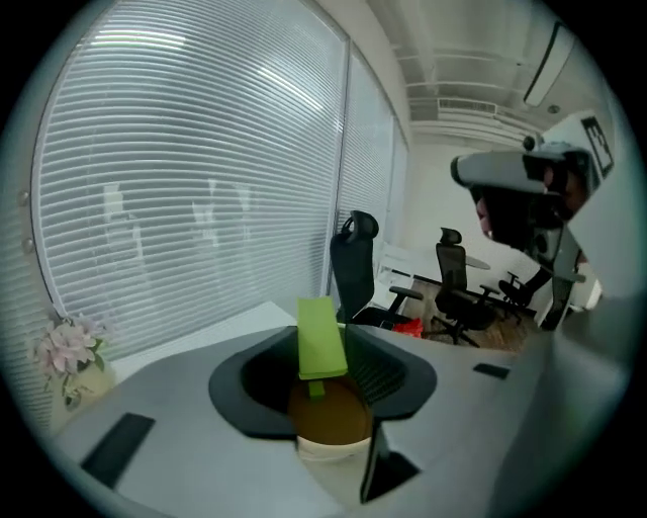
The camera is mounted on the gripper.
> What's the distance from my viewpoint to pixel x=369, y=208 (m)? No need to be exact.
1.21 m.
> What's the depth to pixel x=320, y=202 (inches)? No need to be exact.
29 in.
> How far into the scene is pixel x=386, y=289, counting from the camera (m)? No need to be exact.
1.45 m.
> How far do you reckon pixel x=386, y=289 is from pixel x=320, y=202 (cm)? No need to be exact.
115 cm.
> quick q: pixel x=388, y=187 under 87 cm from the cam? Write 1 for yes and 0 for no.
0
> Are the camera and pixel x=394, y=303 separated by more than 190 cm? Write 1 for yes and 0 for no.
0
